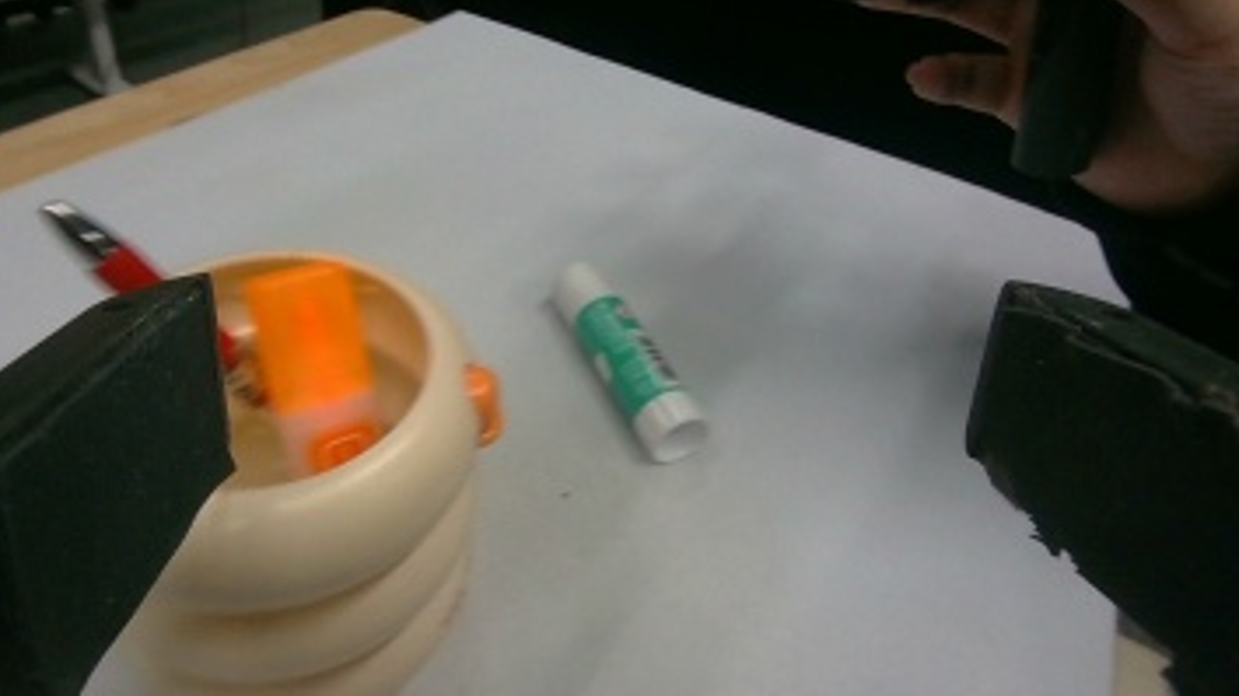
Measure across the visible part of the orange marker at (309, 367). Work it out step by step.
True size: about 2.7 cm
Opposite edges: (259, 378), (365, 356)
Apparent size = sqrt((365 - 259)^2 + (378 - 356)^2) = 108 px
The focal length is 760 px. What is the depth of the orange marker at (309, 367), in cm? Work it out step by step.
Depth = focal length * true size / apparent size = 760 * 2.7 / 108 = 19.0 cm
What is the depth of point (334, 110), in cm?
48.6
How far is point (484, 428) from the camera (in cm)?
19.0
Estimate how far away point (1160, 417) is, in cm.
6.4
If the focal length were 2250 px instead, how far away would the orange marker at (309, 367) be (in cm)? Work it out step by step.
Depth = focal length * true size / apparent size = 2250 * 2.7 / 108 = 56.2 cm
